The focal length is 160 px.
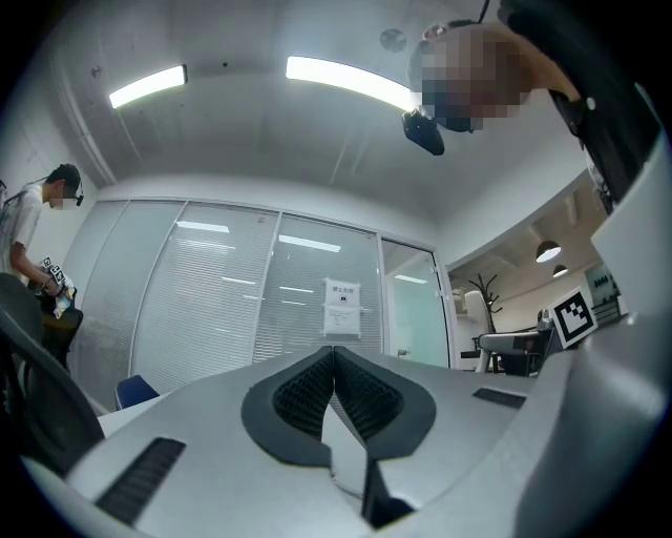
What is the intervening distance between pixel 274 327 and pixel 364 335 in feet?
2.445

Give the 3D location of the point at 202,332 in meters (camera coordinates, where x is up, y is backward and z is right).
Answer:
(-0.464, -0.933, -0.977)

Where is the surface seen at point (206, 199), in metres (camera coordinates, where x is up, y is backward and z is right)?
(0.751, -1.321, -1.340)

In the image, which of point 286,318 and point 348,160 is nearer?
point 286,318

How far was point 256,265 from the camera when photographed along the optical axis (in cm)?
125.3

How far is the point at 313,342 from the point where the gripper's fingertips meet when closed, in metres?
1.173

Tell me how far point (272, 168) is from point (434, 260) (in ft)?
8.039

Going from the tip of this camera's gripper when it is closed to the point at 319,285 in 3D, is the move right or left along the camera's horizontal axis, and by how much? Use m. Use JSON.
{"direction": "left", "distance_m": 0.128}

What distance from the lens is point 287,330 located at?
44.69 inches

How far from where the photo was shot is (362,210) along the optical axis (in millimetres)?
1851

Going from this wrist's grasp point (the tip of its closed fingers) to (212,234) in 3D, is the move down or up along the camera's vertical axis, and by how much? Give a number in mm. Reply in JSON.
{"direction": "up", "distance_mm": 379}

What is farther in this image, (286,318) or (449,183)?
(449,183)

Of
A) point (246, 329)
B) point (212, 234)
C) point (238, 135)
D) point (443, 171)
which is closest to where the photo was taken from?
point (246, 329)

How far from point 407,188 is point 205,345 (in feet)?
10.731

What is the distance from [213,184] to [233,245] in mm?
917

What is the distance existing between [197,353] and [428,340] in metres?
2.160

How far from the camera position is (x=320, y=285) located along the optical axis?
1.349 metres

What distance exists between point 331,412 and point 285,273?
1.058 m

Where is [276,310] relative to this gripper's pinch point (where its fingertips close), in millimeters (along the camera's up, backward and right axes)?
(-259, -1059, -450)

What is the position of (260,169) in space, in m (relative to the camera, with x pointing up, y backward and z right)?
(1.254, -1.678, -0.905)

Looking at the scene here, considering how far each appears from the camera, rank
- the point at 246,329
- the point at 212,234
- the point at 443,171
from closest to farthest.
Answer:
1. the point at 246,329
2. the point at 212,234
3. the point at 443,171

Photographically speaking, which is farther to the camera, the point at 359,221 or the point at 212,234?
the point at 359,221

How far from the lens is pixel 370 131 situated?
1.563 metres

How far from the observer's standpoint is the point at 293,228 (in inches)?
58.69

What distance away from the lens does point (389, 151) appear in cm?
190.9

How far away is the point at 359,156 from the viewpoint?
1.732 meters

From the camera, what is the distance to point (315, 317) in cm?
123.3
